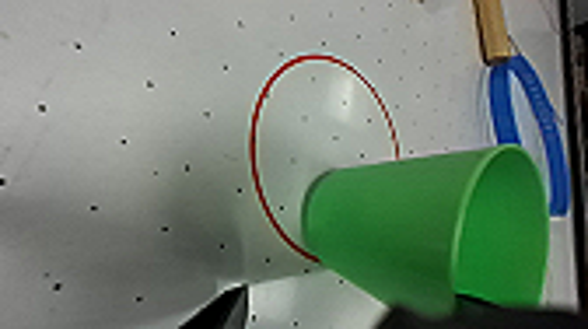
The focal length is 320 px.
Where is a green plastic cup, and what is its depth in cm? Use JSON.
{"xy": [425, 225], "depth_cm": 9.9}
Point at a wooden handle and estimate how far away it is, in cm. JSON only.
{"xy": [495, 40], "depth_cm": 33.7}
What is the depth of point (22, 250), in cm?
9.7
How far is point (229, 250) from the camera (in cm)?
13.9
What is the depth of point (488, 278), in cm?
14.6
